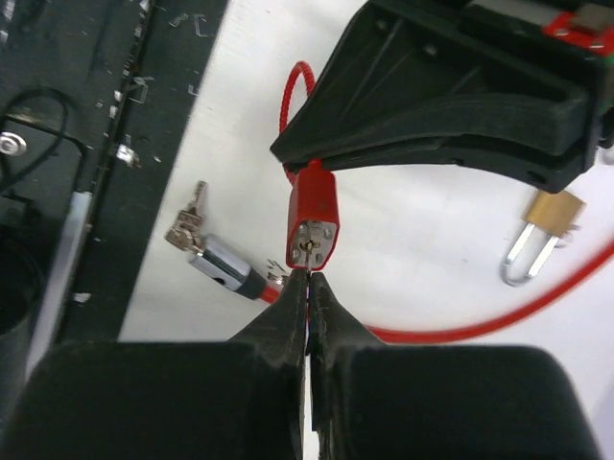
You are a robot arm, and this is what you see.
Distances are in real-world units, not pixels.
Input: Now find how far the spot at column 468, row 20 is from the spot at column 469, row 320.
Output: 14 inches.
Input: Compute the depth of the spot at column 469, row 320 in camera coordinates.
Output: 16 inches.
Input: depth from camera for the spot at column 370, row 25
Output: 6 inches.
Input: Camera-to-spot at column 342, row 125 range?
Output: 6 inches.
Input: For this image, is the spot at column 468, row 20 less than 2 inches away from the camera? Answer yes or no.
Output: No.
